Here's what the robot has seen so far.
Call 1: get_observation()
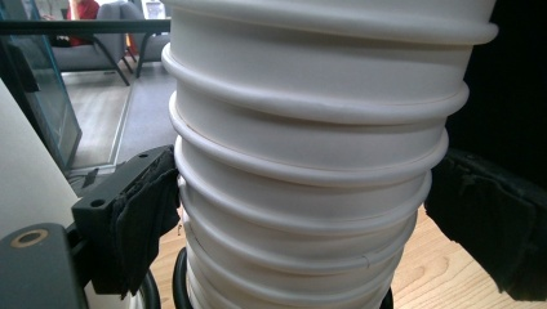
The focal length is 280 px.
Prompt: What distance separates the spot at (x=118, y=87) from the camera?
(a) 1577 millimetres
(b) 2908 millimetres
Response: b

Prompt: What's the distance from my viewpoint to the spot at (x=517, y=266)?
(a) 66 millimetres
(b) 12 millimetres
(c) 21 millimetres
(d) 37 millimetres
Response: a

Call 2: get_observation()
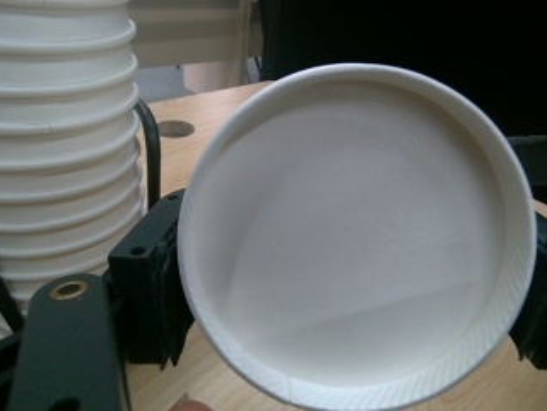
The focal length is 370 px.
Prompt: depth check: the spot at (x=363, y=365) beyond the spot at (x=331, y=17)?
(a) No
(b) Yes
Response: a

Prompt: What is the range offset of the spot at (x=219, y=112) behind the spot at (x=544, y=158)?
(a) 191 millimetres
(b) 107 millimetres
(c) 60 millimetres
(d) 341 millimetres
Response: d

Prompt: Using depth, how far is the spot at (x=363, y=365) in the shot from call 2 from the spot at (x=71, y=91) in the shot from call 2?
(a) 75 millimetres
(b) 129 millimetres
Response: b

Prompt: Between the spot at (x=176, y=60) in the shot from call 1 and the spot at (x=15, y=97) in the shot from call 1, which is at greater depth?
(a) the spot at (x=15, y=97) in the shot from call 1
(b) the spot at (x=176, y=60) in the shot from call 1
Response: a

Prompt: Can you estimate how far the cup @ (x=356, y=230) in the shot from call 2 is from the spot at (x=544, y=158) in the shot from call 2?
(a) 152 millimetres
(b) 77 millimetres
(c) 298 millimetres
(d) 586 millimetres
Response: a

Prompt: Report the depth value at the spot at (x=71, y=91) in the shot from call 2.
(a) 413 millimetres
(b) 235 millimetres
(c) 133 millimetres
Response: c

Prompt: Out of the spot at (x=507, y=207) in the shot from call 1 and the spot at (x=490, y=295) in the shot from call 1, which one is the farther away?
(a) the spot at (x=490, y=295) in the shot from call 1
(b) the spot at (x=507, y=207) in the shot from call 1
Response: a

